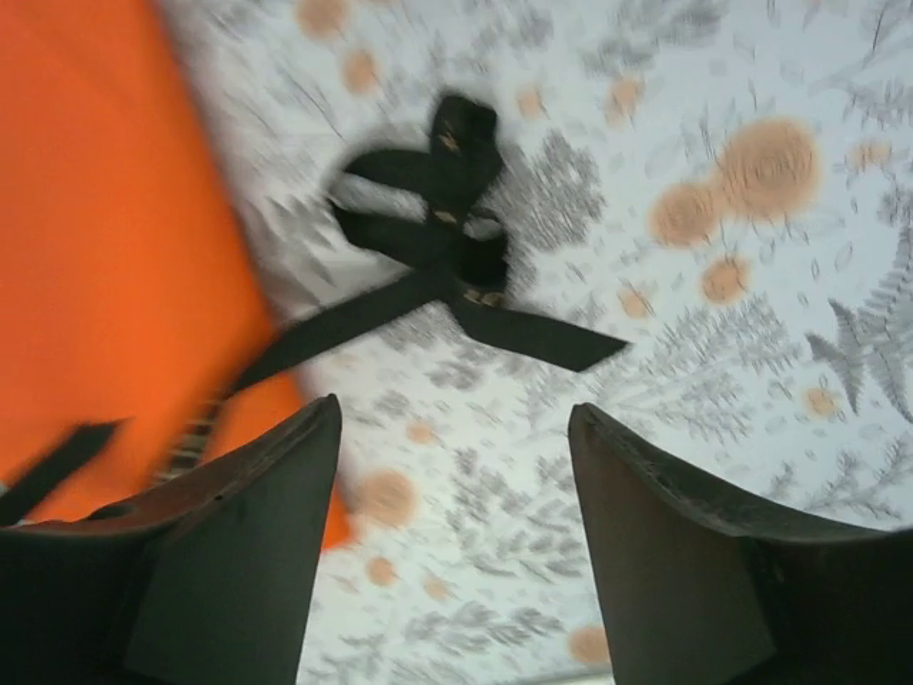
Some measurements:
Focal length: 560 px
### Give me the range from the camera to the black ribbon at (458,267).
Close to 30.4 cm.

